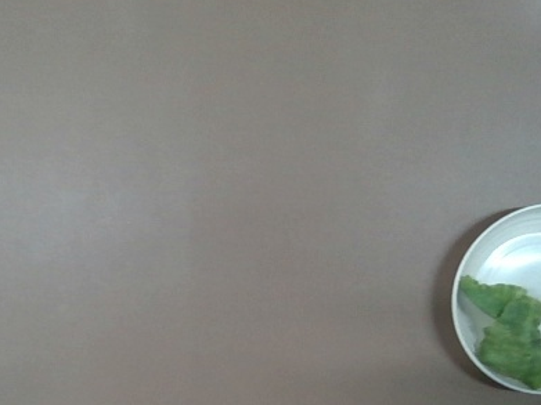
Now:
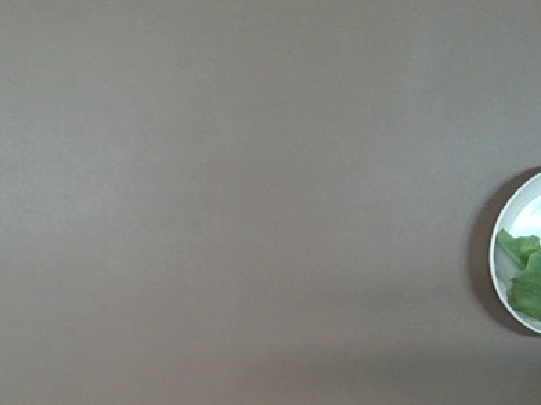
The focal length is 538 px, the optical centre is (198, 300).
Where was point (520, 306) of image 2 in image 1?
[489, 361]
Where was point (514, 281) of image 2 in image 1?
[485, 331]
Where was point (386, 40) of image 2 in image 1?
[340, 82]
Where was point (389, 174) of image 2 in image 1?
[346, 219]
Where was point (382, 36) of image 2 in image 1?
[336, 78]
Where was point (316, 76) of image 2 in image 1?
[268, 120]
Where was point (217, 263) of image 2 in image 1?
[169, 309]
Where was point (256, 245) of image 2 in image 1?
[209, 291]
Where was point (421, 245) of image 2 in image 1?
[381, 292]
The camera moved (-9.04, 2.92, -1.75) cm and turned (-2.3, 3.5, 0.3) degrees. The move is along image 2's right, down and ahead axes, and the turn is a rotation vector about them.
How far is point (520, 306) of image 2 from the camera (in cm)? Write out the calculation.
Match in image 1: (489, 361)
Lens distortion: small
Corrected for the turn = (489, 361) rotated by (2.3, -3.5, -0.3) degrees = (447, 336)
Shift in x = 447 - 520 = -73 px
Pixels from centre = 447 - 198 = 249 px
Depth = (focal length × move right - pixels from centre × move ahead) / shift = (538 × (-9.04) - 249 × (-1.75)) / (-73) = (-4863.52 - (-435.75)) / (-73) = -4427.77 / (-73) = 60.7 cm
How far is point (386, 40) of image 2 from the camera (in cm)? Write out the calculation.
Match in image 1: (340, 82)
Lens distortion: small
Corrected for the turn = (340, 82) rotated by (2.3, -3.5, -0.3) degrees = (306, 59)
Shift in x = 306 - 386 = -80 px
Pixels from centre = 306 - 198 = 108 px
Depth = (focal length × move right - pixels from centre × move ahead) / shift = (538 × (-9.04) - 108 × (-1.75)) / (-80) = (-4863.52 - (-189)) / (-80) = -4674.52 / (-80) = 58.4 cm
